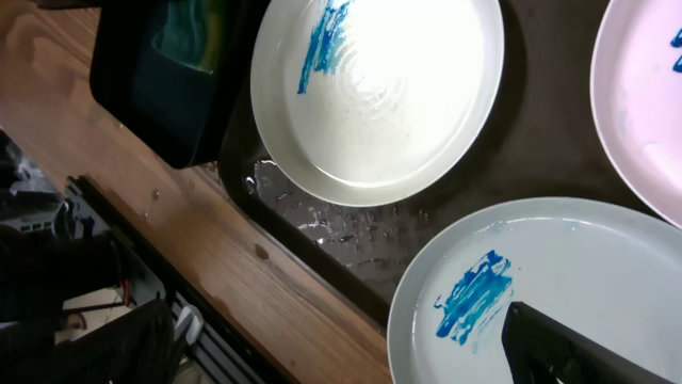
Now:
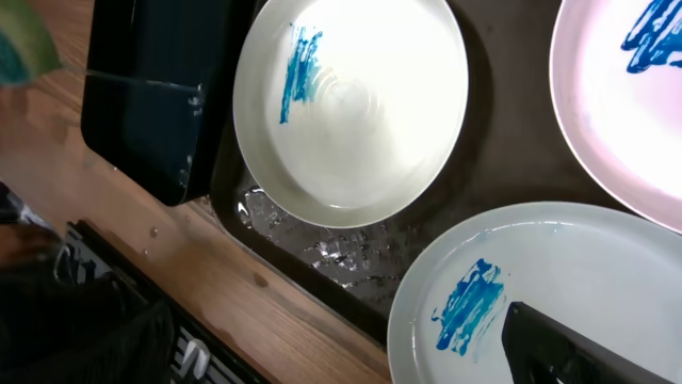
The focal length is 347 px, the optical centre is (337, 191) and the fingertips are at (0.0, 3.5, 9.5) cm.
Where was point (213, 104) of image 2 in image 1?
[229, 69]
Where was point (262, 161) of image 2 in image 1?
[275, 131]
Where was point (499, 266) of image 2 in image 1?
[510, 259]
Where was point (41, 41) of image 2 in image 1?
out of view
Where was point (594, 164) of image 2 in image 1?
[625, 165]
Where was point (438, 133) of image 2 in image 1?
[462, 118]
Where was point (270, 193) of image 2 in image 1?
[280, 164]
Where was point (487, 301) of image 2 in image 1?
[493, 293]
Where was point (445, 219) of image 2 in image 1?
[460, 206]
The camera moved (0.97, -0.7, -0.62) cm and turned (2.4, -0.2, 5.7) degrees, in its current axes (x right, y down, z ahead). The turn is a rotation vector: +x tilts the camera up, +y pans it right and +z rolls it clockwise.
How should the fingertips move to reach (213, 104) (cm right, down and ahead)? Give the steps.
Same point in image 1: (229, 69)
Lens distortion: small
Corrected for the turn = (229, 69) rotated by (-2.4, 0.2, -5.7) degrees = (221, 96)
Parallax in x = 221 - 213 = 8 px, too small to triangulate
Estimated depth ≈ 28.8 cm
Right of the camera = (x - centre x) * depth / focal length = (213 - 337) * 28.8 / 347 = -10.3 cm
Down from the camera = (y - centre y) * depth / focal length = (104 - 191) * 28.8 / 347 = -7.2 cm
Offset = (right, down, depth) - fingertips = (-10.3, -7.2, 28.8) - (0.0, 3.5, 9.5) = (-10.3, -10.7, 19.3) cm
Would closing now pinch that exact spot? no
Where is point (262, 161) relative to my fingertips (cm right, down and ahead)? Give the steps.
Same point in image 1: (275, 131)
Lens distortion: small
Corrected for the turn = (275, 131) rotated by (-2.4, 0.2, -5.7) degrees = (272, 152)
Parallax in x = 272 - 262 = 10 px
Pixels from centre = 272 - 337 = -65 px
Depth = (focal length * move right - pixels from centre * move ahead) / parallax = (347 * 0.97 - (-65) * (-0.62)) / 10 = (336.59 - 40.3) / 10 = 296.29 / 10 = 29.6 cm
Right of the camera = (x - centre x) * depth / focal length = (262 - 337) * 29.6 / 347 = -6.4 cm
Down from the camera = (y - centre y) * depth / focal length = (161 - 191) * 29.6 / 347 = -2.6 cm
Offset = (right, down, depth) - fingertips = (-6.4, -2.6, 29.6) - (0.0, 3.5, 9.5) = (-6.4, -6.1, 20.1) cm
Would closing now pinch that exact spot? no
